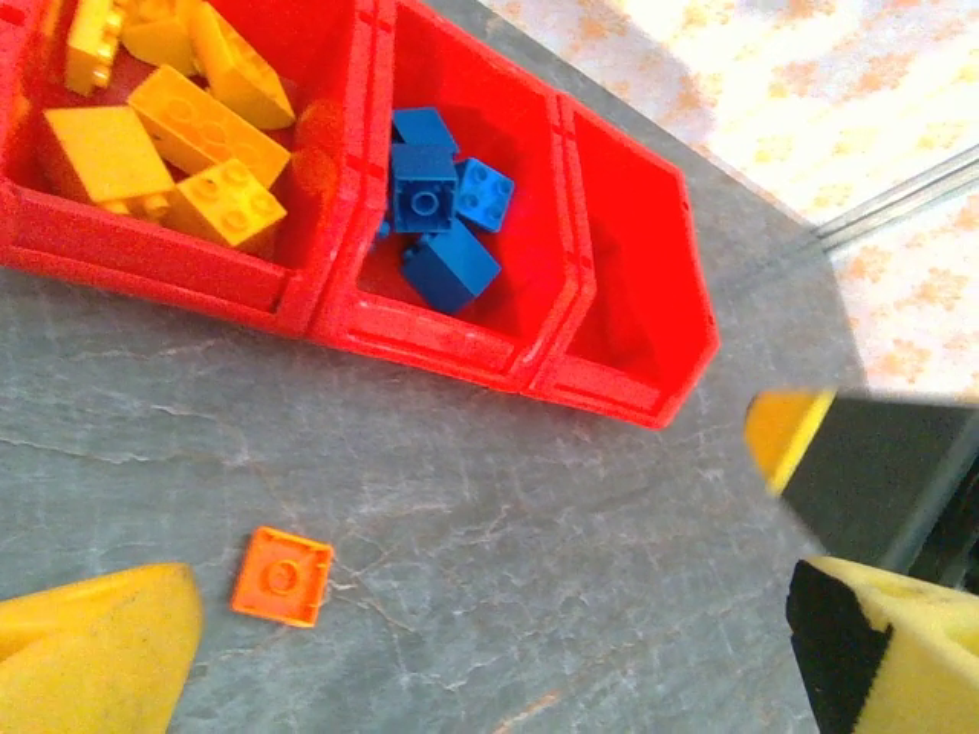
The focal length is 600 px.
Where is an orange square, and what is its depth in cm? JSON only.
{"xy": [283, 574], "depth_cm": 24.0}
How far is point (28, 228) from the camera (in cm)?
19.9
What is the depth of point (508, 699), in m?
0.29
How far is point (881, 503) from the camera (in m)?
0.16
